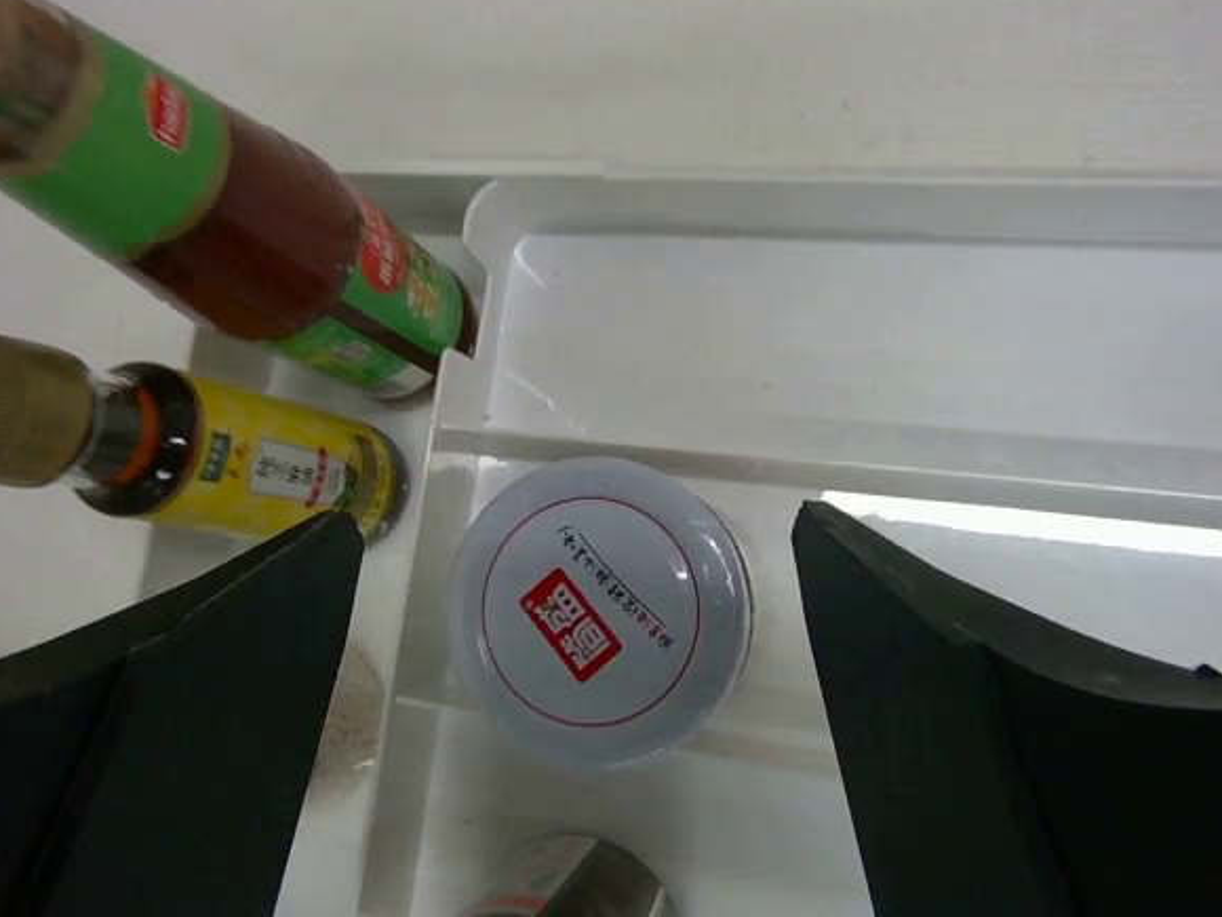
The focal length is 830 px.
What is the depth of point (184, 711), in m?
0.09
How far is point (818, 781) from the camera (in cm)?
23.5
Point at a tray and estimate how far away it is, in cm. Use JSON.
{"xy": [1012, 374], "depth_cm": 24.4}
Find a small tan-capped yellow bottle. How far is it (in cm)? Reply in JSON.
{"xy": [156, 443], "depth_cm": 18.4}
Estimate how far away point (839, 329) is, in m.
0.26
